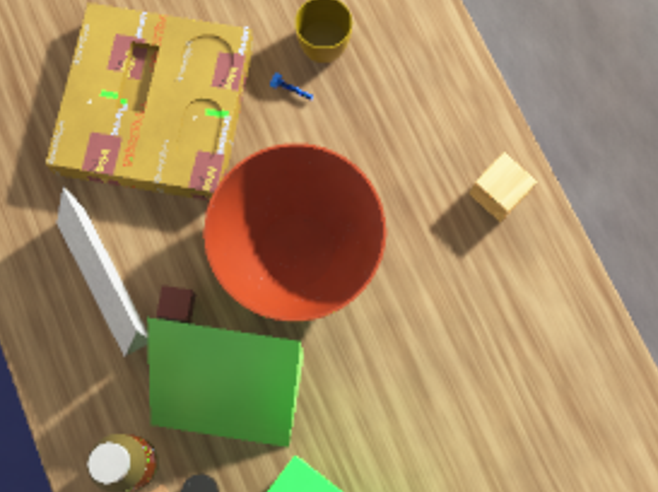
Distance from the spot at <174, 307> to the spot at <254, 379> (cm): 10.7
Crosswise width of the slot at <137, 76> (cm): 2.8
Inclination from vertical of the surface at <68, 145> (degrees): 90
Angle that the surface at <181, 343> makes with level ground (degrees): 54
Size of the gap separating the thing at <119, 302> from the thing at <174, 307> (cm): 1.5
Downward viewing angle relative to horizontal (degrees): 78
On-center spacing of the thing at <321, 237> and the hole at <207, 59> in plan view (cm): 19.6
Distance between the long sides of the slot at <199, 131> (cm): 3.7
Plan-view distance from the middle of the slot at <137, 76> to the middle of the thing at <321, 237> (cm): 21.8
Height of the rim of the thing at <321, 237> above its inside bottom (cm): 8.0
